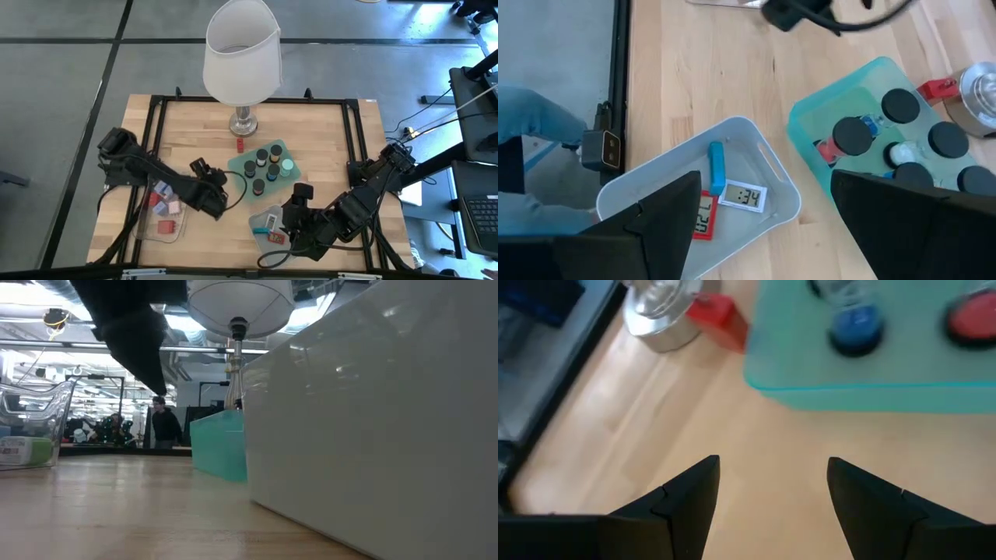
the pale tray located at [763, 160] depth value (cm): 33.4
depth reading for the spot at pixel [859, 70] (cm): 36.7
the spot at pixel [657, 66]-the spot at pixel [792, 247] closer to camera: spot at pixel [792, 247]
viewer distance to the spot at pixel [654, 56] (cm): 41.0
